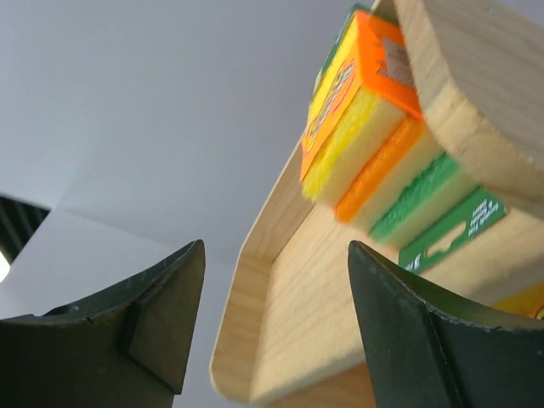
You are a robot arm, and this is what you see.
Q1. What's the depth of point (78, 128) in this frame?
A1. Roughly 629 mm

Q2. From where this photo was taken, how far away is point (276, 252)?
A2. Roughly 473 mm

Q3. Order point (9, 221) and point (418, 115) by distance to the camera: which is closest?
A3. Point (418, 115)

